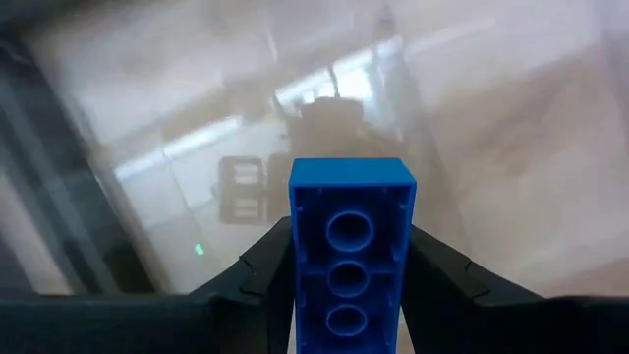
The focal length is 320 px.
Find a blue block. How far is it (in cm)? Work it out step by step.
Location: (352, 193)
Edge pixels: (296, 256), (405, 256)
Size in the image = 405 - 296 = 109 px
Real size ≈ 2.8 cm
Distance from the camera = focal length × real size / size in the image = 320 × 2.8 / 109 = 8.2 cm
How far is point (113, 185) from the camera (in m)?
0.141
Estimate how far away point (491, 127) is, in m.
0.137
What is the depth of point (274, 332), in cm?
6.5
